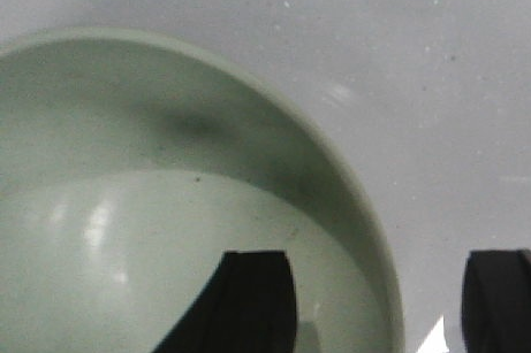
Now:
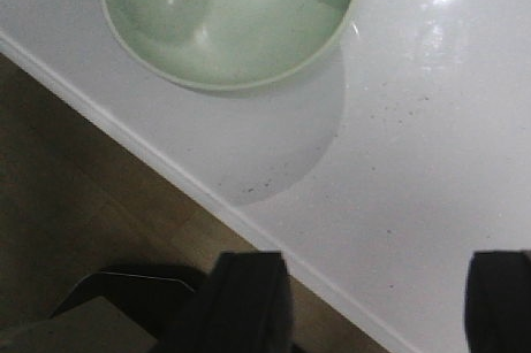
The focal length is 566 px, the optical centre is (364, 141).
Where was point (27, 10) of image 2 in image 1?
out of view
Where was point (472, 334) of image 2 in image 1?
on the gripper
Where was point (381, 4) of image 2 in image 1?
[450, 205]
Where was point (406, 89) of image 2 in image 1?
out of view
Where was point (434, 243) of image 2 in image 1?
out of view
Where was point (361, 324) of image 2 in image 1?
out of view
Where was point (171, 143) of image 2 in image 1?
out of view
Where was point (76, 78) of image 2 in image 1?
out of view
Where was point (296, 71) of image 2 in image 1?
out of view
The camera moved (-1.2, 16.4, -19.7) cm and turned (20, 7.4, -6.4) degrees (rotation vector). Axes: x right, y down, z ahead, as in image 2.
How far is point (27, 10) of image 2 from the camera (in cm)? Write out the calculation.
In image 1: out of view, so can't triangulate
Estimated depth ~ 35.0 cm
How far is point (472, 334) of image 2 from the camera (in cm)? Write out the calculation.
In image 1: it moves with the camera, so can't triangulate
Estimated depth ~ 10.8 cm
